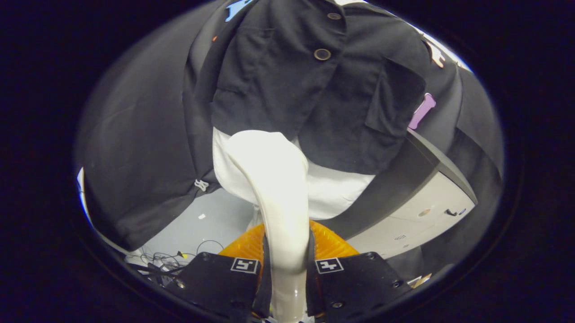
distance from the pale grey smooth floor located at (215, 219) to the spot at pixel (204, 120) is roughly 92.6 centimetres
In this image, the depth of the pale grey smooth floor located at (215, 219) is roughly 109.1 centimetres.
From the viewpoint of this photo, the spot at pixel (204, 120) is 77.1 centimetres away.
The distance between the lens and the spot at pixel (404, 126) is 18.0 centimetres.
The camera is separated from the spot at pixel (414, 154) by 19.9 centimetres.
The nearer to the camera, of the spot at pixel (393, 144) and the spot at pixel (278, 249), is the spot at pixel (278, 249).
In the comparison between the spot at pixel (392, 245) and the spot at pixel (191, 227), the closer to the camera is the spot at pixel (392, 245).
